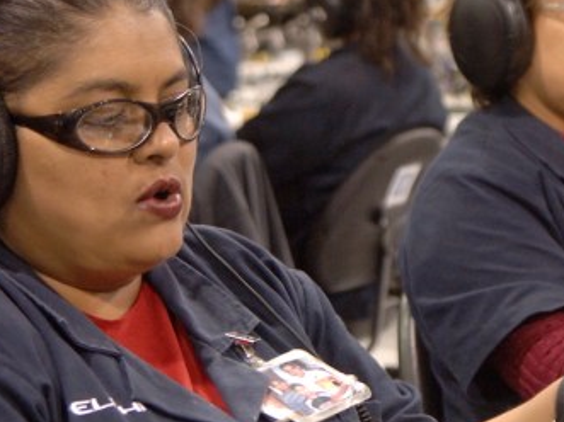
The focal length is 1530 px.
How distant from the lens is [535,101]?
7.19 feet

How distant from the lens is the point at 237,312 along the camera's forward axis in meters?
1.47

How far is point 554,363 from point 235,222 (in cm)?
114

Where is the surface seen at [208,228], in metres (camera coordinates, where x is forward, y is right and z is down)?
(1.59, -0.07, 0.02)

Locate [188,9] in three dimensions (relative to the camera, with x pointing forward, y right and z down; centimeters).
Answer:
(409, -24, -53)

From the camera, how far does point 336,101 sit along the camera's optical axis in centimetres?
376

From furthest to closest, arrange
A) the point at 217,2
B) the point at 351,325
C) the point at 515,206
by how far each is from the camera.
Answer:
the point at 217,2 → the point at 351,325 → the point at 515,206

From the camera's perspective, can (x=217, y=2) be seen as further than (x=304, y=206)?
Yes

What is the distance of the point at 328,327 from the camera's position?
1572mm

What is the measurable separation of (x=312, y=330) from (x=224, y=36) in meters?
3.91

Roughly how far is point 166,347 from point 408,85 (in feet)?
8.32

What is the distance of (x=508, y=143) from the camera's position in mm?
2088

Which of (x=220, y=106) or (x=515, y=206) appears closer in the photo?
(x=515, y=206)

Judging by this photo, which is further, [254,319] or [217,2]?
[217,2]

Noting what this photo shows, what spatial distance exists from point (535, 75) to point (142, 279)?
90 centimetres

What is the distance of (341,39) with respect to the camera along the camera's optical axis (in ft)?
12.9

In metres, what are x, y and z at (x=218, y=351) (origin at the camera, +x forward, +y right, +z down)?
(1.41, -0.06, 0.13)

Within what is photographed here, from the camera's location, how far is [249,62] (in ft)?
21.5

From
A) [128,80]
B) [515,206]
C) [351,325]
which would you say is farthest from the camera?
[351,325]

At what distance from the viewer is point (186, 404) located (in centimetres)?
129

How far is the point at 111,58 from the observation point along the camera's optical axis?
1.31 m

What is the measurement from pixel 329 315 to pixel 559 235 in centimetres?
57

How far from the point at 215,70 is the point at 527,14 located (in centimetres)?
331
